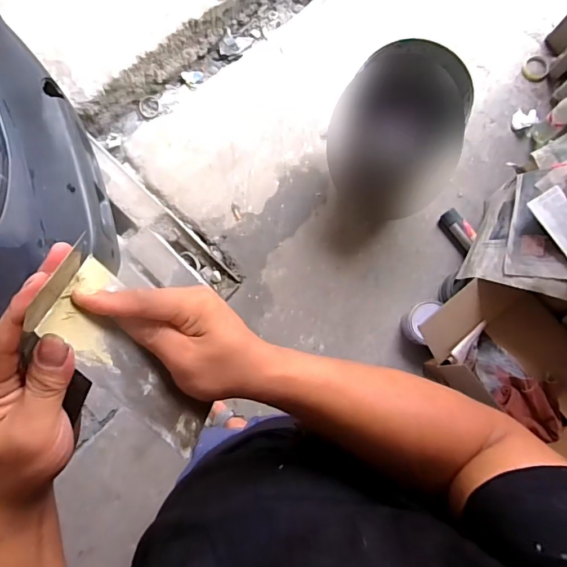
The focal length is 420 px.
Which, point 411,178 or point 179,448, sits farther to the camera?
point 411,178

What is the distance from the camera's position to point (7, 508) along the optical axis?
0.25m

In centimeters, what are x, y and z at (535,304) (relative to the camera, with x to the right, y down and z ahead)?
(73.9, 6.3, 124.3)

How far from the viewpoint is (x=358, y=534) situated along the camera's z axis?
0.840 ft

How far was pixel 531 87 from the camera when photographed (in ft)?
4.83

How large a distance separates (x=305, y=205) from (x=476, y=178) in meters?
0.58

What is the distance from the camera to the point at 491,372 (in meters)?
1.20

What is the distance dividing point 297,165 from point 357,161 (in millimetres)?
234

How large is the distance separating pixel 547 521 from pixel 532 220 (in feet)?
3.17

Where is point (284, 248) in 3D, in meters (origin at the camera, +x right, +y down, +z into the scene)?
(0.003, -0.120, 1.413)

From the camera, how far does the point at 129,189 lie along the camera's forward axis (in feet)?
4.83

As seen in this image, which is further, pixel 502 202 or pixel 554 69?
pixel 554 69

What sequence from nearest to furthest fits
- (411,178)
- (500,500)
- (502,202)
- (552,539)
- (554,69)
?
(552,539)
(500,500)
(502,202)
(411,178)
(554,69)

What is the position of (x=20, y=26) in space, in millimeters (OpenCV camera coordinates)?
(-969, -946, 1517)

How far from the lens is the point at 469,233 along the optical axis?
52.60 inches

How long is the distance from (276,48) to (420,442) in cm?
156.9

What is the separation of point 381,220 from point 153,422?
123.4 cm

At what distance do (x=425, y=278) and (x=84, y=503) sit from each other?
131.8cm

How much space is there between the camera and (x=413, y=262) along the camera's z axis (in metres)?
1.43

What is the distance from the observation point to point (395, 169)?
1.30 m

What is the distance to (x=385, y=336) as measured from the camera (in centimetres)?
136.2

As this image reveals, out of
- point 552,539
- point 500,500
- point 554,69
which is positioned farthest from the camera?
point 554,69

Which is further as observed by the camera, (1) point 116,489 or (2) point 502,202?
(1) point 116,489
